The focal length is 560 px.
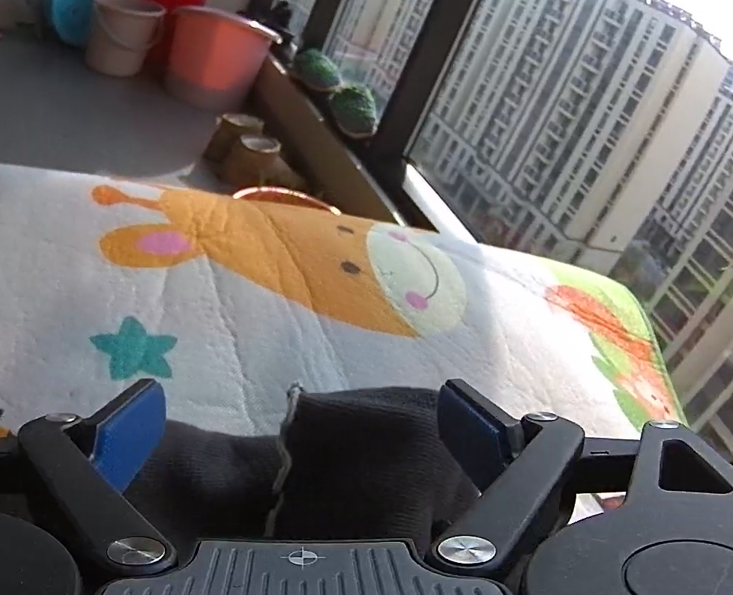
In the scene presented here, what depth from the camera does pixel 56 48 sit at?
1.759 meters

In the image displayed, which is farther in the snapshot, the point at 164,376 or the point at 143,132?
the point at 143,132

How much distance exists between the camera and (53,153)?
1.274 metres

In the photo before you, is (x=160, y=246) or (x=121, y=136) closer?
(x=160, y=246)

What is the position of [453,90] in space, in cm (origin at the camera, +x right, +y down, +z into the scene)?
(22.9, -52.1, 135.6)

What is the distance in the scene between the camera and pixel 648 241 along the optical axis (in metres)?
1.079

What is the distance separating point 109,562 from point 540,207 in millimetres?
1251

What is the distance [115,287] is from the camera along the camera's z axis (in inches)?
11.46

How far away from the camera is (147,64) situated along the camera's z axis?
184.1 cm

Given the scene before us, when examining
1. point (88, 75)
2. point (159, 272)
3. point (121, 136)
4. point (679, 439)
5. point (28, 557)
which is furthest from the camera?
point (88, 75)

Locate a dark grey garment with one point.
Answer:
[224, 470]

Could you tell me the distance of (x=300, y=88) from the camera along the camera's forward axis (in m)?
1.721

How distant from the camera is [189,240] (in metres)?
0.351

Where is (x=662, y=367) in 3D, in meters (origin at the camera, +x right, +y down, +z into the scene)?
(0.337, 0.083, 0.574)

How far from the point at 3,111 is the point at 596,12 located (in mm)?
1588

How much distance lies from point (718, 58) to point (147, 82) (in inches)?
70.48

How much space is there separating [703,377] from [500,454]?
112.7cm

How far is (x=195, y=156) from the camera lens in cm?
154.2
